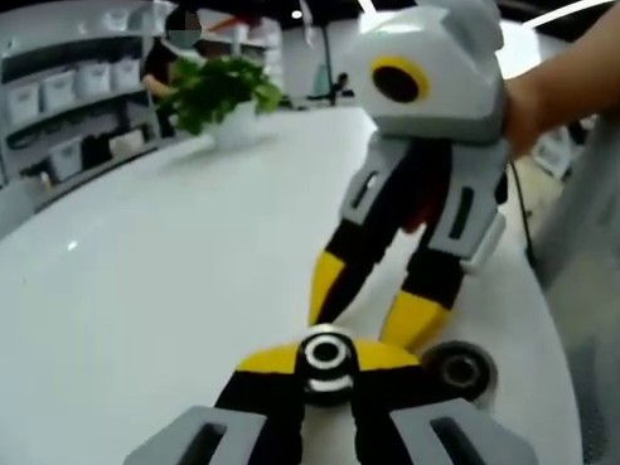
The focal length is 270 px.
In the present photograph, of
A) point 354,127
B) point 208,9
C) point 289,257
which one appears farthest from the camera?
point 208,9

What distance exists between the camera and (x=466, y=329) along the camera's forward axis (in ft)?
0.456

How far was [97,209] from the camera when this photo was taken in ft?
1.447

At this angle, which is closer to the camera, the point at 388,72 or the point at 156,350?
the point at 388,72

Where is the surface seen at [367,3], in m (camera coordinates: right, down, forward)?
(0.951, -3.930, 3.266)

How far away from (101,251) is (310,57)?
5.230 m

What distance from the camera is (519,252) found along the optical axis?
188mm

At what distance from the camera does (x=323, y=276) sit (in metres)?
0.150

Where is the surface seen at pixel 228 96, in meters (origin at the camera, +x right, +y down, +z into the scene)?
(-0.215, -0.351, 0.611)

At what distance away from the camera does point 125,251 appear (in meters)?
0.272

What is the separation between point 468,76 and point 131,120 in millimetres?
3027

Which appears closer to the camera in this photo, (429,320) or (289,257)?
(429,320)

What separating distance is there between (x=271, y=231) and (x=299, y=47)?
17.551ft

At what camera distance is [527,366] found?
0.335 ft

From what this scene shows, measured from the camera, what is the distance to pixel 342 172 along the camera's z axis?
42.1 centimetres

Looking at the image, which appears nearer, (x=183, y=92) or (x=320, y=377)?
(x=320, y=377)

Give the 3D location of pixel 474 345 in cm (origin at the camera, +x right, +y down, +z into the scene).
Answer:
(8.4, 6.0, 11.1)

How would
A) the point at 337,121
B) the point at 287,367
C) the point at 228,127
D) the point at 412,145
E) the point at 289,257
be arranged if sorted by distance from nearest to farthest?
the point at 287,367, the point at 412,145, the point at 289,257, the point at 228,127, the point at 337,121

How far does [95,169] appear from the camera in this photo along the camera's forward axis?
152.1 centimetres

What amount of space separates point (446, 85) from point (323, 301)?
125 millimetres

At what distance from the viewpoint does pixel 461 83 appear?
0.086 metres

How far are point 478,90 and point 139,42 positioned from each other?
109.09 inches

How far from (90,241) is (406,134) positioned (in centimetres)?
43.7
